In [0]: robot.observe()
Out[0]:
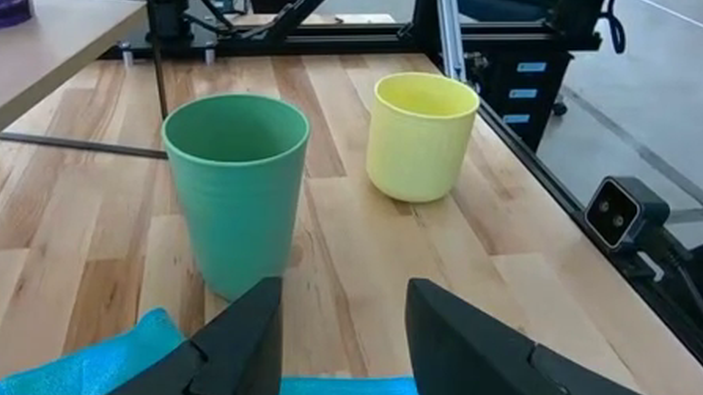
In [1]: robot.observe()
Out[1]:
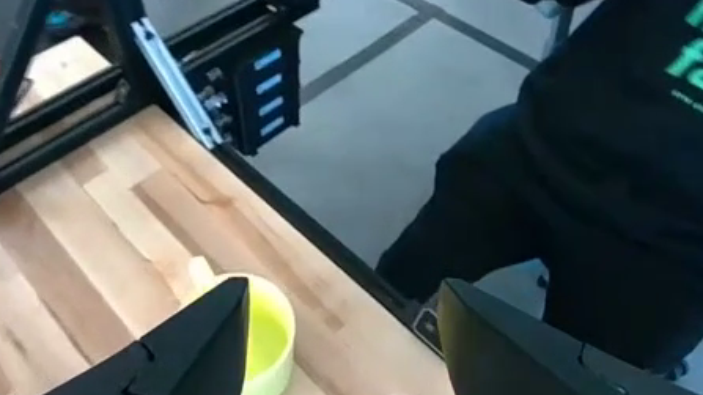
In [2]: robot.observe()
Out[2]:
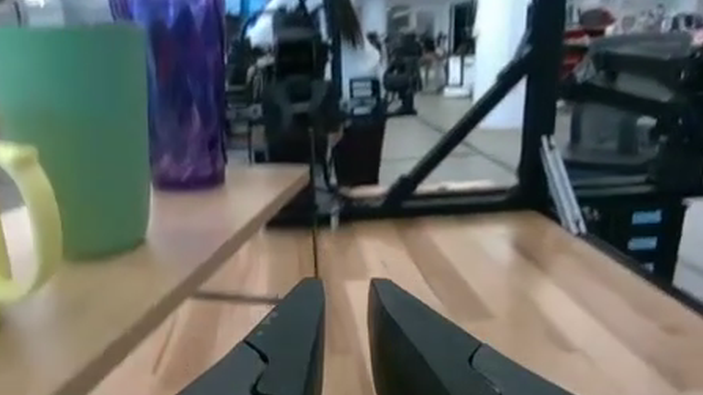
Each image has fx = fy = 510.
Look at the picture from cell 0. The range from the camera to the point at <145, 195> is 0.427 m.
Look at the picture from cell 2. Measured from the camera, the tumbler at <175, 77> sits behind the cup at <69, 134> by 0.128 m.
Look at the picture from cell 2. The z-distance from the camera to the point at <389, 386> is 0.089 m.
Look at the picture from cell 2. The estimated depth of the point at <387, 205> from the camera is 0.773 m.
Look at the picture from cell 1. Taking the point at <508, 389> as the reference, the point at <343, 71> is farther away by 1.919 m.
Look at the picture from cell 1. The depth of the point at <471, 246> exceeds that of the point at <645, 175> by 0.166 m.
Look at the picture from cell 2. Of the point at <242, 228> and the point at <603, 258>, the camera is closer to the point at <242, 228>.
